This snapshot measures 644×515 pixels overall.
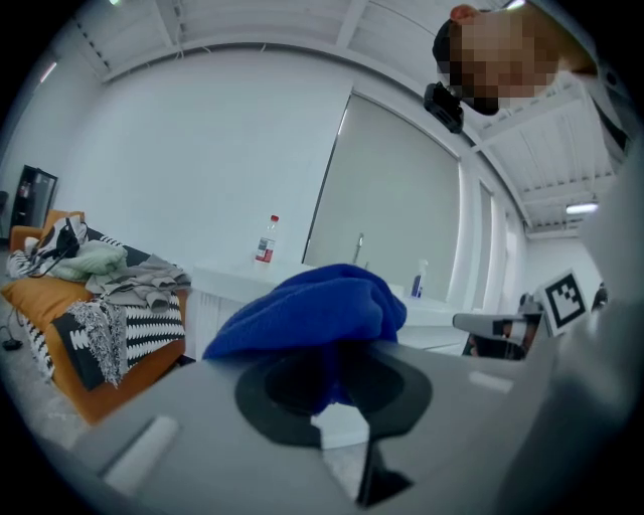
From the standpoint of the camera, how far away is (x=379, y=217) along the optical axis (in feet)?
3.552

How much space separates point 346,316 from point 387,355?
0.092ft

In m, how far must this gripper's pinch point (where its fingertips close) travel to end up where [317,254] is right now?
0.881

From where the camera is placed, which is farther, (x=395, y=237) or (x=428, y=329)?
(x=395, y=237)

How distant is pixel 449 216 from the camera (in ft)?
4.168

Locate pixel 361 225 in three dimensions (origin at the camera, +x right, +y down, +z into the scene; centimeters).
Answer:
(26.4, -22.3, 105.1)

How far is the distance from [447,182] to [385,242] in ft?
3.661

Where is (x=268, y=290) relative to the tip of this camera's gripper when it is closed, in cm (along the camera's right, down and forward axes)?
(-11.0, 0.7, 15.1)

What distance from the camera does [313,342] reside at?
2.78 inches

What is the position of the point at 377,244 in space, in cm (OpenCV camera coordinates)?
(39.3, -9.0, 108.6)

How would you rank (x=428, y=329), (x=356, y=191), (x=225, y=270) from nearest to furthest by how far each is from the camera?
(x=225, y=270)
(x=428, y=329)
(x=356, y=191)

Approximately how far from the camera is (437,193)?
48.31 inches

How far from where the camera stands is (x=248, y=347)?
0.061 meters

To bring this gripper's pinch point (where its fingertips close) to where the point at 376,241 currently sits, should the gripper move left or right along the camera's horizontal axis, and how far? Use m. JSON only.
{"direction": "right", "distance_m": 0.377}

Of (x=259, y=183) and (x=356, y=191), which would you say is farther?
(x=356, y=191)

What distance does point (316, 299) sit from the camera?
0.076 m

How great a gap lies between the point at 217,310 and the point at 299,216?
0.610m

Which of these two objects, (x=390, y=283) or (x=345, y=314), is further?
(x=390, y=283)

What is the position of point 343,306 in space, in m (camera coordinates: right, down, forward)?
(0.010, 0.026, 0.077)

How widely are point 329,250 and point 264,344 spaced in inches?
37.26

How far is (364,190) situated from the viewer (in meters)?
1.051

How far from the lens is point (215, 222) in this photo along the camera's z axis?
681 mm

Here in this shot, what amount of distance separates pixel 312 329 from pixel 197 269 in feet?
0.909

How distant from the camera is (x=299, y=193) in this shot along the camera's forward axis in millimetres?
775

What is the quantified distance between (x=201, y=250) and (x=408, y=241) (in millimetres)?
1412

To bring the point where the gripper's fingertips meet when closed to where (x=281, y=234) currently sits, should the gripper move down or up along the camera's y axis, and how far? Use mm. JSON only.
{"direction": "up", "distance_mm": 167}

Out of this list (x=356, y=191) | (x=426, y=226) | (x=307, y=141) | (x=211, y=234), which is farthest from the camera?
(x=426, y=226)
